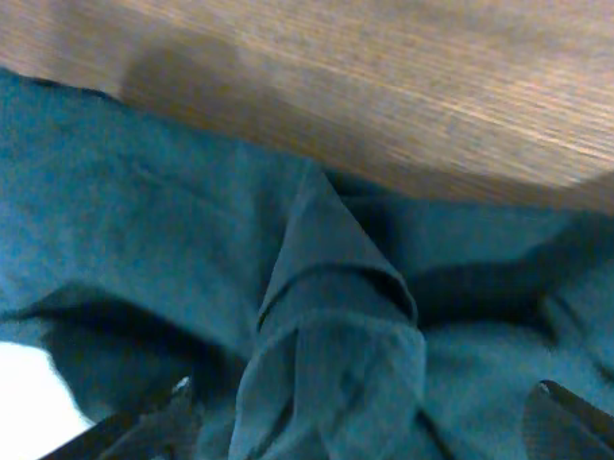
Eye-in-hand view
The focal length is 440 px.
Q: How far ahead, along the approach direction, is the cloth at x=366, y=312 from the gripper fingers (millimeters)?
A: 32 millimeters.
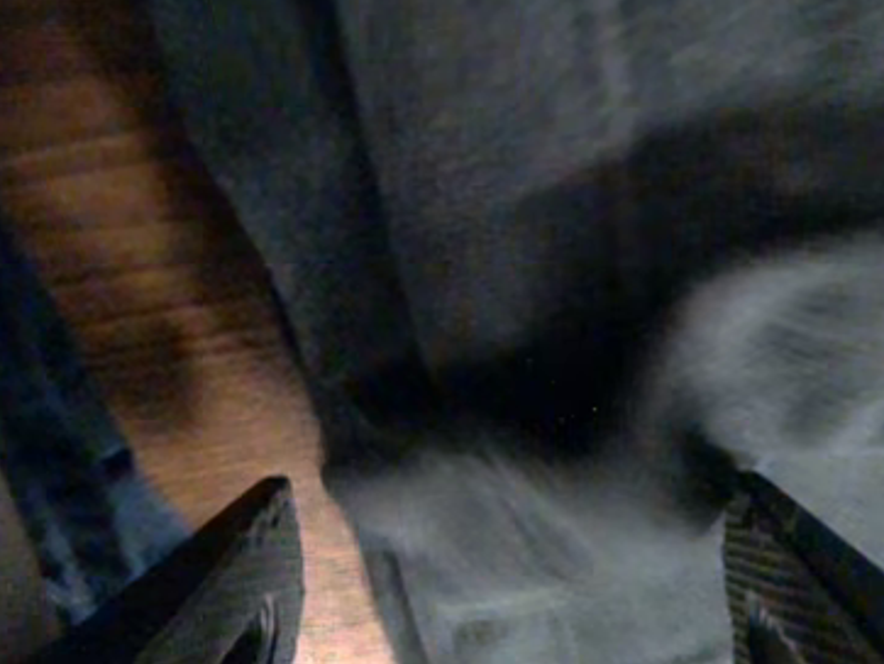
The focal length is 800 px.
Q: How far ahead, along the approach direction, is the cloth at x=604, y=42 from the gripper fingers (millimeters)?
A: 17 millimeters.
